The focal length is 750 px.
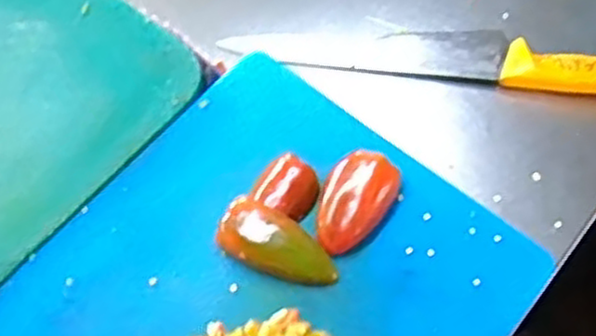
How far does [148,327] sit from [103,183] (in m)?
0.12

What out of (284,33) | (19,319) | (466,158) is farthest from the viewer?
(284,33)

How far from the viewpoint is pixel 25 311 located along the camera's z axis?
20.90 inches

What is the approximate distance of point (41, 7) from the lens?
633 millimetres

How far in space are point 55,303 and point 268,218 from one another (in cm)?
15.8

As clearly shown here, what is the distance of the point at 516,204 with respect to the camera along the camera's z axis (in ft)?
1.89

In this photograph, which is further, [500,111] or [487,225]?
[500,111]

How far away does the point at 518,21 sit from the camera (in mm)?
655

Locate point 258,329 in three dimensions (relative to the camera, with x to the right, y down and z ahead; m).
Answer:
(-0.026, 0.109, 0.503)

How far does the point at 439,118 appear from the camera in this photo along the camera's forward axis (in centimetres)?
59.8

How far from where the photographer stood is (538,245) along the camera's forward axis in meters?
0.55

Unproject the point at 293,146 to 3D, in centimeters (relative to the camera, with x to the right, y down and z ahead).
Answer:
(-0.3, -1.6, 59.4)

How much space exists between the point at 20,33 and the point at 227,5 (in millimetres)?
168

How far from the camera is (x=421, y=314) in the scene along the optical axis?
523 mm

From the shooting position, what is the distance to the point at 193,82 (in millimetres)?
606

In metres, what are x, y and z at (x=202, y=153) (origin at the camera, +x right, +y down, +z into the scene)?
(-0.072, -0.011, 0.589)

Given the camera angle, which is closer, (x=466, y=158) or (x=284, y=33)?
(x=466, y=158)

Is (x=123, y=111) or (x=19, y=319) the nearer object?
(x=19, y=319)

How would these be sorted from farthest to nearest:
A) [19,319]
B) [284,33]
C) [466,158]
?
[284,33]
[466,158]
[19,319]

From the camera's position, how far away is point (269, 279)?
0.54 m

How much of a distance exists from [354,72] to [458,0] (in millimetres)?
122

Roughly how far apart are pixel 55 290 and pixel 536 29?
17.58 inches

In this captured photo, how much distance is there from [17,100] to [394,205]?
30.0 centimetres
